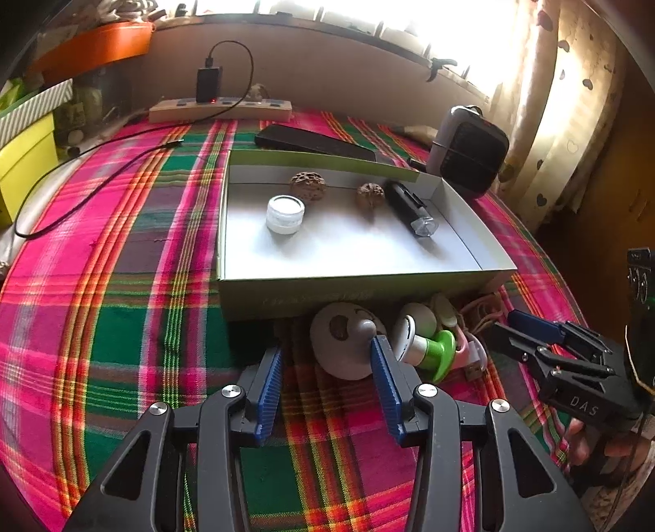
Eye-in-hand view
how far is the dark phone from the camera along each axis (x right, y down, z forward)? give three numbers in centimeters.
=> -2.0, -17.8, 29.5
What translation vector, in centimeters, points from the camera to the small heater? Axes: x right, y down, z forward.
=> 20.9, -18.3, 28.9
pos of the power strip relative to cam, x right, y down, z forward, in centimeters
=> -17.5, -28.1, 31.2
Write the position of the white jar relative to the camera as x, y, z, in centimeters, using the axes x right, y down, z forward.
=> -2.9, -4.5, 17.1
